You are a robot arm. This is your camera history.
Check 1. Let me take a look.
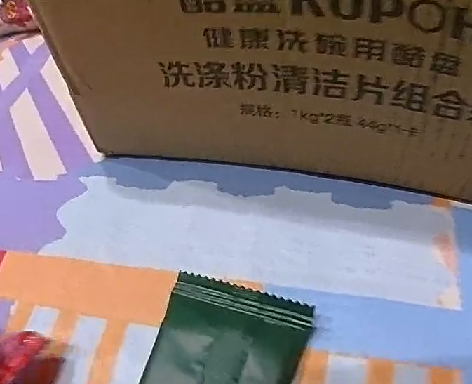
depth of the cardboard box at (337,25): 0.138 m
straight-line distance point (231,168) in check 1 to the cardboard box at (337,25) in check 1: 0.093 m
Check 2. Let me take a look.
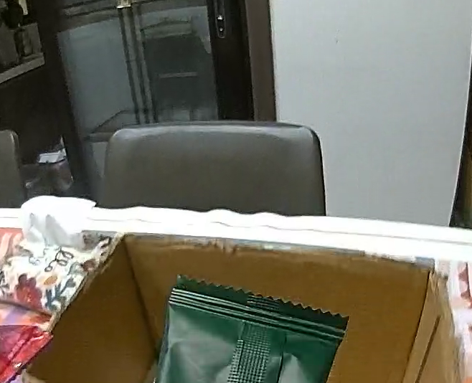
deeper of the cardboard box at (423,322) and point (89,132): point (89,132)
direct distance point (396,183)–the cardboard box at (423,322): 1.197 m
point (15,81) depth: 2.264 m
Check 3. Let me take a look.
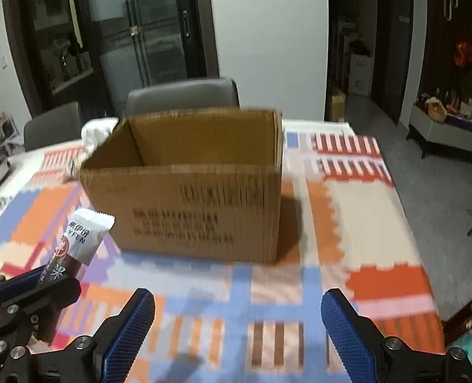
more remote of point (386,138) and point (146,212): point (386,138)
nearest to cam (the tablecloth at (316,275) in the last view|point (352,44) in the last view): the tablecloth at (316,275) in the last view
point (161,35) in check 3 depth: 1.276 m
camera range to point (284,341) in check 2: 0.115 m
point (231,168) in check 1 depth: 0.210 m
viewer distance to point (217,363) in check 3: 0.221 m
